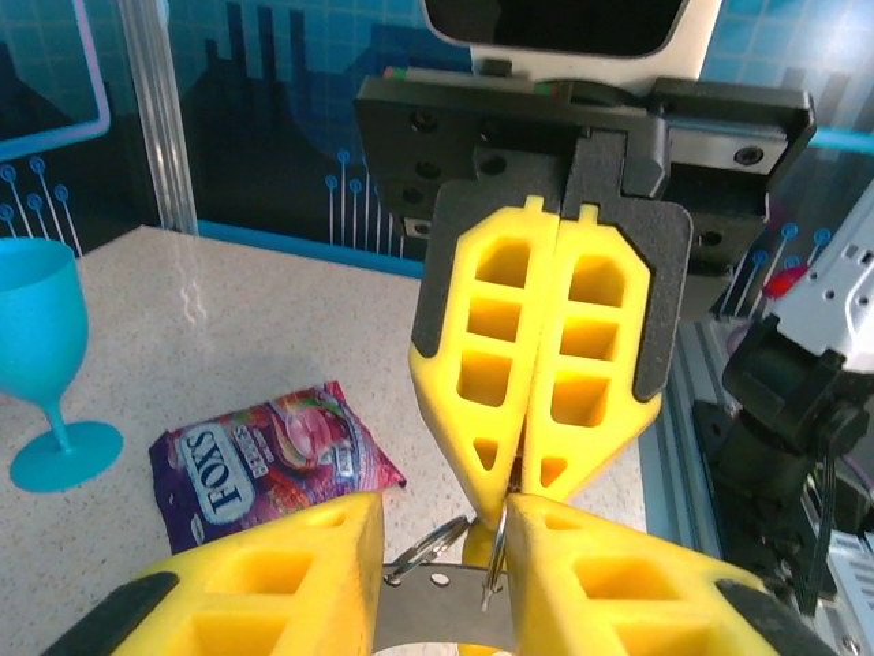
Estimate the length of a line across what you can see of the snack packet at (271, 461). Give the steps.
Physical size ≈ 16.4 cm
Opposite edges: (154, 496), (370, 432)
Size in the image = sqrt((370 - 154)^2 + (496 - 432)^2) = 225 px
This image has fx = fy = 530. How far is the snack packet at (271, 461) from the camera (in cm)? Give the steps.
Distance = focal length * physical size / size in the image = 530 * 16.4 / 225 = 38.6 cm
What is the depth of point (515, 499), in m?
0.087
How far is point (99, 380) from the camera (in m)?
0.489
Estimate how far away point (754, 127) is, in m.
0.116
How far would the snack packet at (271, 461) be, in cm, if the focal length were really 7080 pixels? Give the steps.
Distance = focal length * physical size / size in the image = 7080 * 16.4 / 225 = 516.1 cm
